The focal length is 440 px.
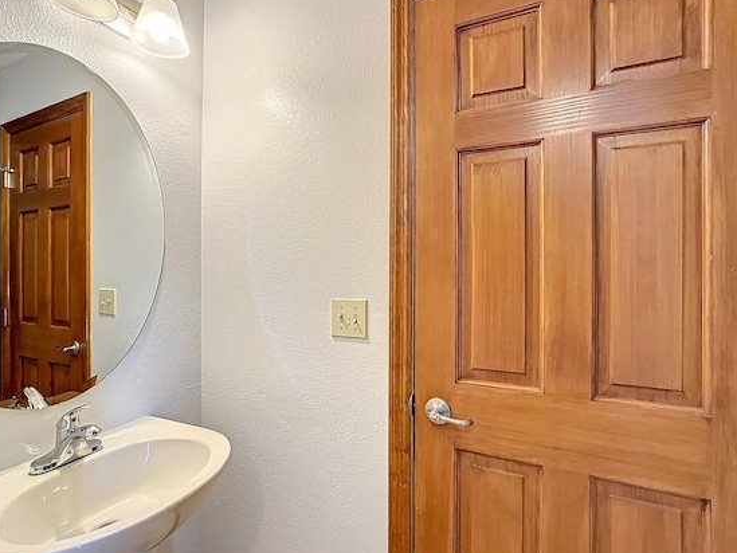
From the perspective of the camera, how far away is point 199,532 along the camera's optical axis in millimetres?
1471

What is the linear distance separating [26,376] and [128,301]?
297mm

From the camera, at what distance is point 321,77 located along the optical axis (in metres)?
1.25

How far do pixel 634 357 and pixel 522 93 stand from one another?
0.62 m

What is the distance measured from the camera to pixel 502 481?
1039 millimetres

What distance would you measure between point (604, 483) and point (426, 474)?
39 cm

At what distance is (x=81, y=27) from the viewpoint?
1106 millimetres

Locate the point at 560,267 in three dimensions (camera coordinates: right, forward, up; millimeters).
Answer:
(413, 976, 19)

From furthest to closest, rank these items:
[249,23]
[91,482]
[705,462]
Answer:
[249,23] > [91,482] > [705,462]

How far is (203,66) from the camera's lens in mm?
1458

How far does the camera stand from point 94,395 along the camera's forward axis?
1.15m

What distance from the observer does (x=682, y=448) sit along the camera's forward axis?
88 centimetres

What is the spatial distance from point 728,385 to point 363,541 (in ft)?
3.07

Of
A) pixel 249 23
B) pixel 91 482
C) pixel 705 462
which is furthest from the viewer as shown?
pixel 249 23

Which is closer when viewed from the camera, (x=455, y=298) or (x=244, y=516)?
(x=455, y=298)

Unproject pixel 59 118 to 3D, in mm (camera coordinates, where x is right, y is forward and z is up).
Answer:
(-782, 1089, 399)

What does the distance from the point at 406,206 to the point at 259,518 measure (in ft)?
3.49

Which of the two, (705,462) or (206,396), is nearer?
(705,462)

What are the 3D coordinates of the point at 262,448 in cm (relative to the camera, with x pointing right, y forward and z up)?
(-33, 138, -54)

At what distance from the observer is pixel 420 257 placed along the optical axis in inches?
44.1

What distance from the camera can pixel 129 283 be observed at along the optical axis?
124cm

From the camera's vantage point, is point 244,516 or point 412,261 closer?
point 412,261

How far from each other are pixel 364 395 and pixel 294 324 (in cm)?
30
